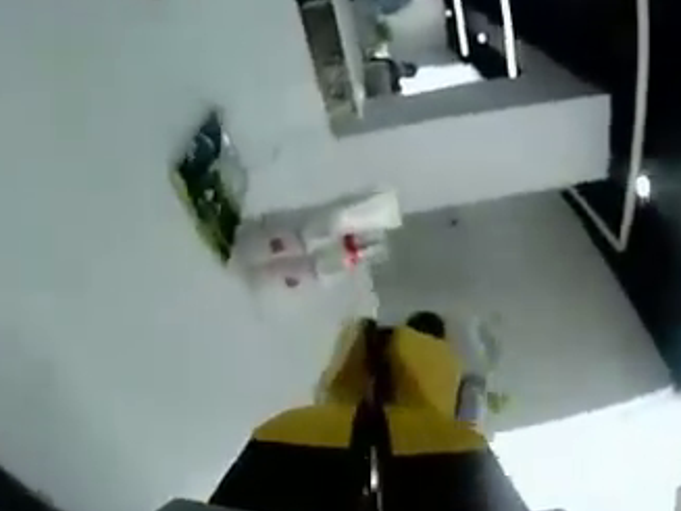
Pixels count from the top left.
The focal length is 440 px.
Let me know the depth of the spot at x=340, y=9.
2.39 m
Depth to the spot at x=78, y=451, please.
0.21 m
Can you estimate how far the spot at x=634, y=134 is from the green packet @ x=207, y=180?
3.14 m
Tell me if the spot at x=634, y=134 is nearer to the camera than 5.5 m. Write 1 for yes and 0 for no.
1
Range to the green packet @ x=207, y=180?
0.43 m
Could you figure out which of the spot at x=38, y=299 and the spot at x=465, y=293 is farther away?
the spot at x=465, y=293
Distance of the spot at x=340, y=9 relative to the spot at x=71, y=361?
2.67 m
